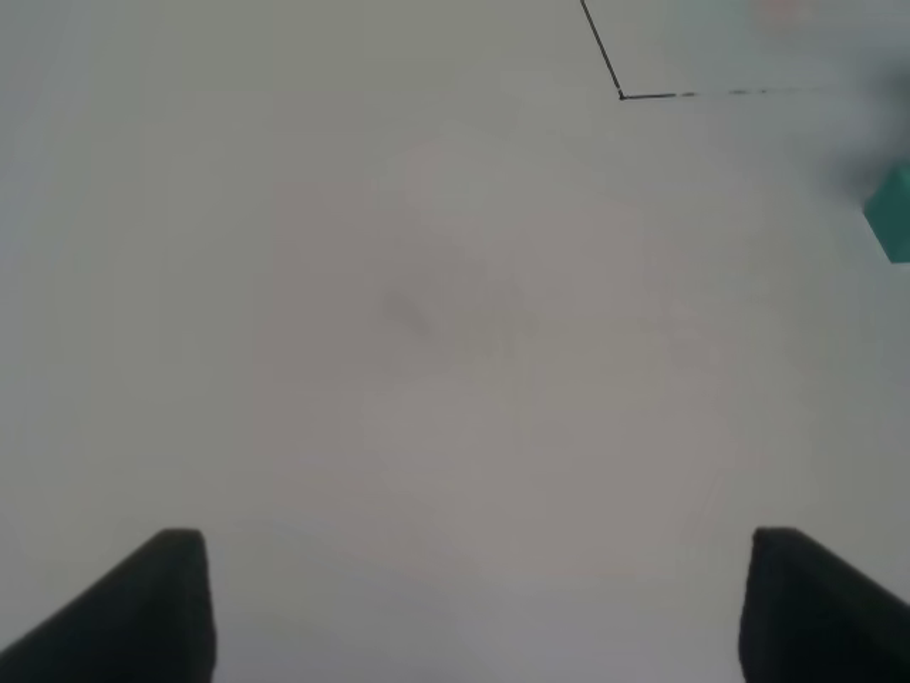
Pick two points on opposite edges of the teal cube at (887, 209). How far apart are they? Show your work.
Actual size ≈ 4.3 cm
Endpoints: (887, 175), (887, 256)
Size in pixels = 256 − 175 = 81 px
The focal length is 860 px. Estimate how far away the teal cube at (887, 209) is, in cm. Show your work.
Distance from the camera = focal length × actual size ÷ size in pixels = 860 × 4.3 ÷ 81 = 45.7 cm
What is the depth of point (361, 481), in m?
0.368
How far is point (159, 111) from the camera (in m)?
0.482
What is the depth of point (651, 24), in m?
0.567
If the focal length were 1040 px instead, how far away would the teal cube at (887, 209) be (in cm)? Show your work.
Distance from the camera = focal length × actual size ÷ size in pixels = 1040 × 4.3 ÷ 81 = 55.2 cm
